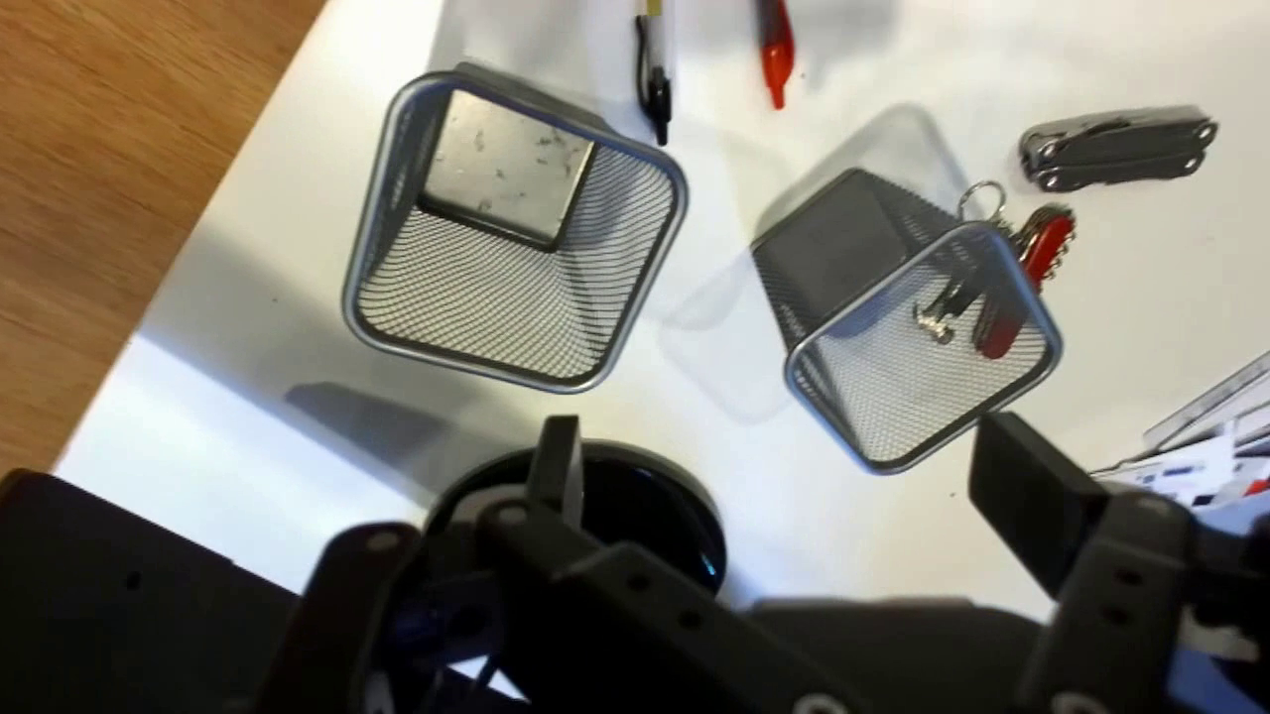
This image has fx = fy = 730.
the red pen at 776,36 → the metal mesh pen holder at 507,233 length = 0.151 meters.
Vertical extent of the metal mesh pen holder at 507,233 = 0.110 meters.
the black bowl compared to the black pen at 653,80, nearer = The black pen.
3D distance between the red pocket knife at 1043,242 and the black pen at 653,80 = 0.231 meters.
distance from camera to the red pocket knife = 0.392 meters.
